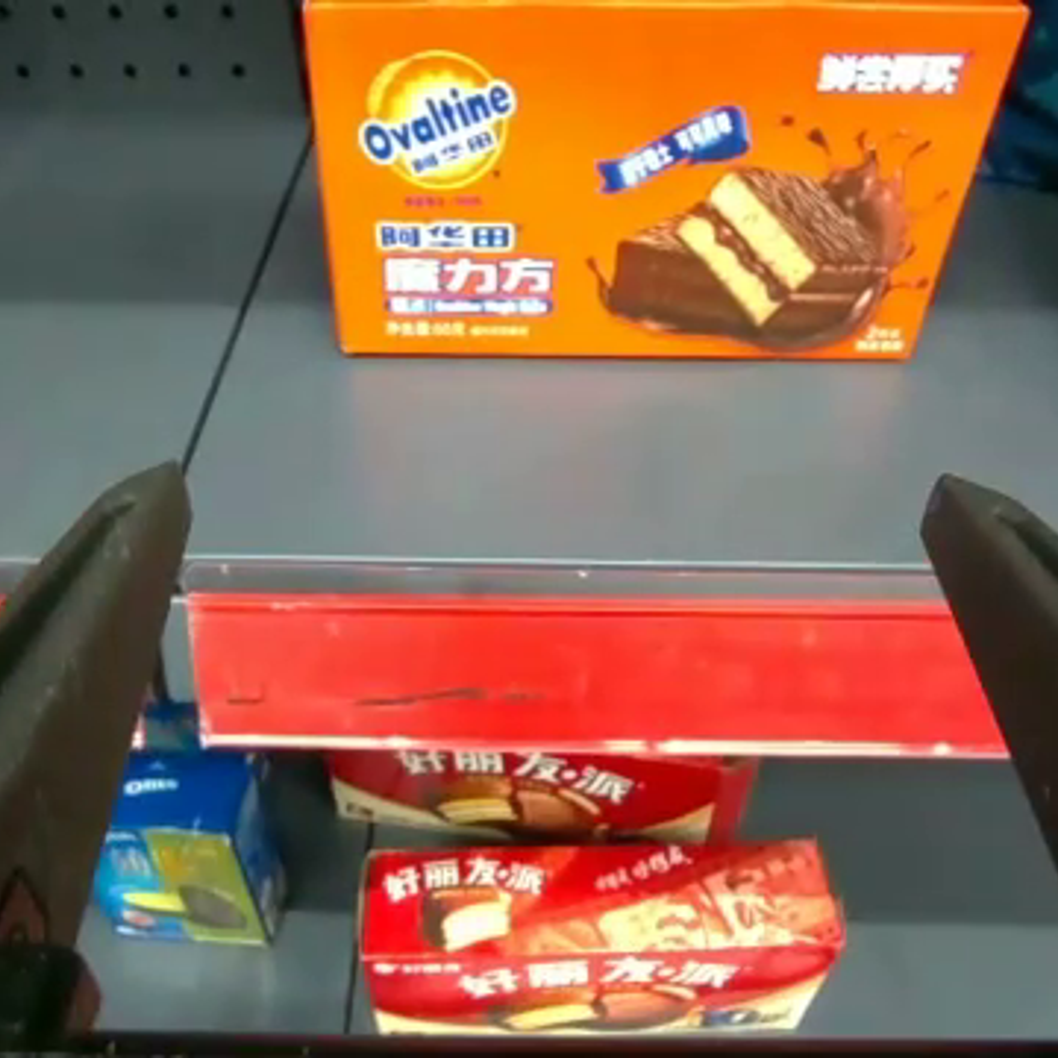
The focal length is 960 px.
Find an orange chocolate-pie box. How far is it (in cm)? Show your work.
Pixel: (574, 938)
Endpoints: (362, 943), (841, 935)
Apparent size = √((841 - 362)² + (943 - 935)²) = 479 px
Real size ≈ 23.5 cm
Depth = focal length · real size / apparent size = 960 · 23.5 / 479 = 47.1 cm
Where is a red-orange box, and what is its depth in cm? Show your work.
Pixel: (483, 792)
Endpoints: (335, 792), (744, 798)
Apparent size = √((744 - 335)² + (798 - 792)²) = 409 px
Real size ≈ 25.2 cm
Depth = focal length · real size / apparent size = 960 · 25.2 / 409 = 59.1 cm
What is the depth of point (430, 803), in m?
0.598
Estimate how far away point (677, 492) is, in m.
0.253
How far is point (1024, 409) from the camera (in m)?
0.275
